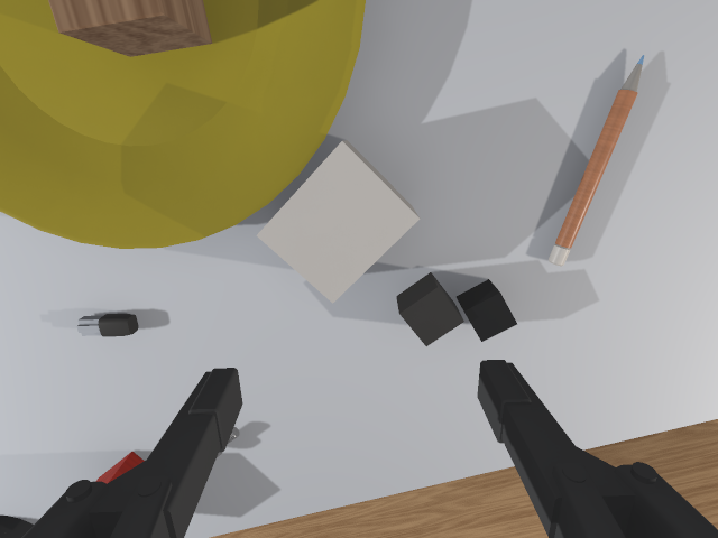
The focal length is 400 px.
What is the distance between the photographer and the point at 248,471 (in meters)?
0.312

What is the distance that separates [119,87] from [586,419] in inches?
14.55

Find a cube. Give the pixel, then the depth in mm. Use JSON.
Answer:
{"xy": [429, 309], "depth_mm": 236}

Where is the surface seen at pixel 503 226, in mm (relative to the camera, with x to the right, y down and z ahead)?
(89, -26, 248)

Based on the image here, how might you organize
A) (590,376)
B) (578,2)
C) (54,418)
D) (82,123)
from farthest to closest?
1. (54,418)
2. (590,376)
3. (82,123)
4. (578,2)

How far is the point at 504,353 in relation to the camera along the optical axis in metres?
0.275

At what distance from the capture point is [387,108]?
22.8 cm

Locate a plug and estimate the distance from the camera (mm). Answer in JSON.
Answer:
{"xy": [108, 325], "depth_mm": 262}

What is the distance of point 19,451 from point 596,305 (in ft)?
1.430

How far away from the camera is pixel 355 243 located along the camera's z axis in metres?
0.208

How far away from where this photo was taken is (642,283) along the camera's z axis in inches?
10.11

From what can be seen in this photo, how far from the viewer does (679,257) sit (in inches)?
9.88

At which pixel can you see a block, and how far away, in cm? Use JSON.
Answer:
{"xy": [339, 222], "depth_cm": 20.5}

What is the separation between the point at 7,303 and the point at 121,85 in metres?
0.171

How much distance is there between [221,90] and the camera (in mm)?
224

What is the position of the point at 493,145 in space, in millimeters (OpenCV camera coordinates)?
(78, -72, 233)

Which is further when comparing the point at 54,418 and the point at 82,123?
the point at 54,418

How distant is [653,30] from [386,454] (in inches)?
12.29

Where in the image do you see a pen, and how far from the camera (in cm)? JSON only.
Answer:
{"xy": [596, 166], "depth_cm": 22.7}

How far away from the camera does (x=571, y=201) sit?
0.242 m

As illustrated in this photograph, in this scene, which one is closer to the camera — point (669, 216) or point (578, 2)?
point (578, 2)
